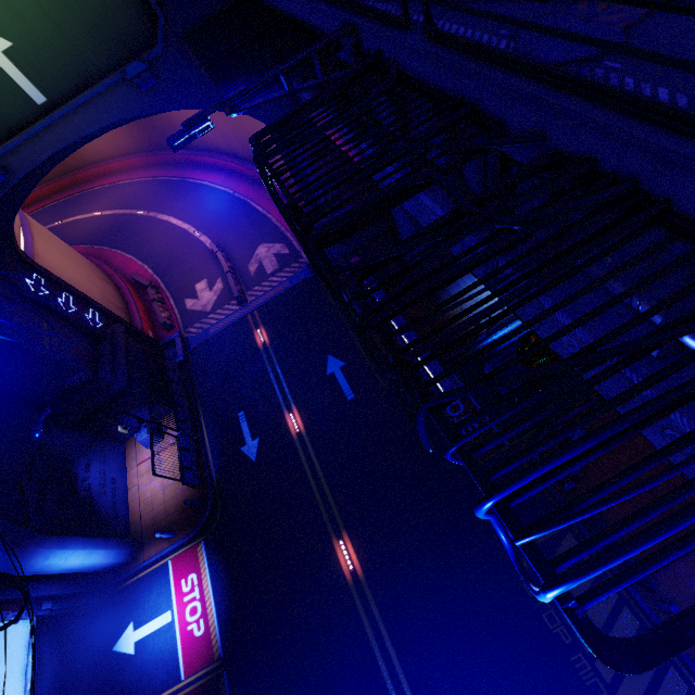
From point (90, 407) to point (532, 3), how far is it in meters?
20.3

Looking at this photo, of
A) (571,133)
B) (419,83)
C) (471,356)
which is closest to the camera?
(471,356)

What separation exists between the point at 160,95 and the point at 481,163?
34.5 feet

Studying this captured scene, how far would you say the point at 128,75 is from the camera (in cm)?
892

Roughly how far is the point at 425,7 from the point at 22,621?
2071 cm

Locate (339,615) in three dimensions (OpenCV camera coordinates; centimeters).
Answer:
(-30, 982, 1274)

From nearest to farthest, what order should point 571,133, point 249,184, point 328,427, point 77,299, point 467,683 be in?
point 571,133 → point 467,683 → point 328,427 → point 77,299 → point 249,184

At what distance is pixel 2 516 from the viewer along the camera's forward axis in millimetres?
12297

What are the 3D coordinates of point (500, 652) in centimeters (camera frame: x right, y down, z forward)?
(480, 958, 1093)

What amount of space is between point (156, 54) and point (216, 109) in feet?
20.6

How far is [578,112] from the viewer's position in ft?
8.79

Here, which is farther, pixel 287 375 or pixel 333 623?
pixel 287 375

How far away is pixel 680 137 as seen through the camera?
7.45 feet

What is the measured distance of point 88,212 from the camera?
123 feet

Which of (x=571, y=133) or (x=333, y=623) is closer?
(x=571, y=133)

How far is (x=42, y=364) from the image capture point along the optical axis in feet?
48.3

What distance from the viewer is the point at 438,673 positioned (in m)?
11.1

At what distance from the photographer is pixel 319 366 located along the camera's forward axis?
18.3 m

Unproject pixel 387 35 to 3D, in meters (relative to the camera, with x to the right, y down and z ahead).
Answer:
(0.51, -3.99, 4.45)

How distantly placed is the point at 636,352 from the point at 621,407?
3226mm

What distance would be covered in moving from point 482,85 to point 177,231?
103ft

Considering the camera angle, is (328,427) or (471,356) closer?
(471,356)

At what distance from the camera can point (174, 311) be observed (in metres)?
24.5
